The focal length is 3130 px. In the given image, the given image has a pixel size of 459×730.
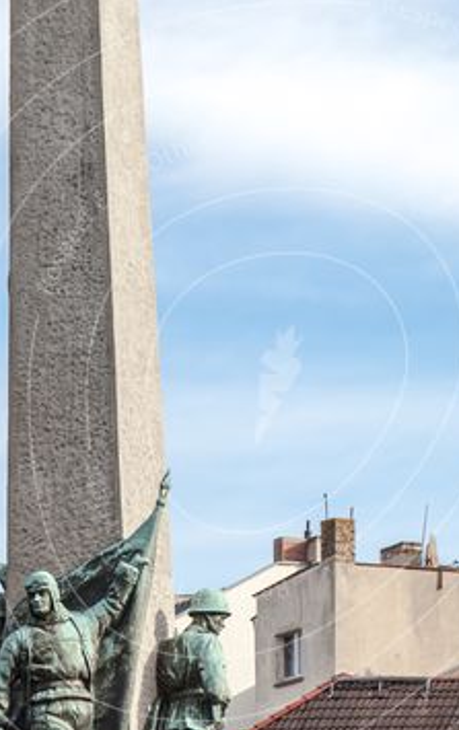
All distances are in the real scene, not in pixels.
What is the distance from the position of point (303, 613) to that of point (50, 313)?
4616 centimetres

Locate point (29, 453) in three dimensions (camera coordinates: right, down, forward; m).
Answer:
(-1.66, 0.74, 26.00)

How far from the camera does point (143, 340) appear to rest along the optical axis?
2623 centimetres

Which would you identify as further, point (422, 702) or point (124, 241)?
point (422, 702)

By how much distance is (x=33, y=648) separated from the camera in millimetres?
24823

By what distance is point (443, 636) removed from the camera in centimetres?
7137

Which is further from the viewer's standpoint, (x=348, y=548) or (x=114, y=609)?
(x=348, y=548)

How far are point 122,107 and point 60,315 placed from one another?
1926mm

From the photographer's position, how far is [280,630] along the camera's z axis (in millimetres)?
72986

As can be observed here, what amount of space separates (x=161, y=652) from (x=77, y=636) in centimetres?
94

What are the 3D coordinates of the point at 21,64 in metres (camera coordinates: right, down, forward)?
(-1.78, -2.58, 26.94)

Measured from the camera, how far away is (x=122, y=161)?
2655 centimetres

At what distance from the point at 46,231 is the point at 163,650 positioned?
3.73 m

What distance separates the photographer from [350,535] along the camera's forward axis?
74.4 m

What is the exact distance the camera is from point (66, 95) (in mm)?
26650

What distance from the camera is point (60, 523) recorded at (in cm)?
2578

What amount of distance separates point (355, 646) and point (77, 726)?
150 ft

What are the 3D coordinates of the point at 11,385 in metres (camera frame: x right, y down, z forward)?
(-1.83, 0.17, 26.33)

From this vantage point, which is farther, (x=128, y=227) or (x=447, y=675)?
(x=447, y=675)

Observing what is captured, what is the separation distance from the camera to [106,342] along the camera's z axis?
25.9m

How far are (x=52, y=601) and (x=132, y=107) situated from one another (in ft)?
15.2
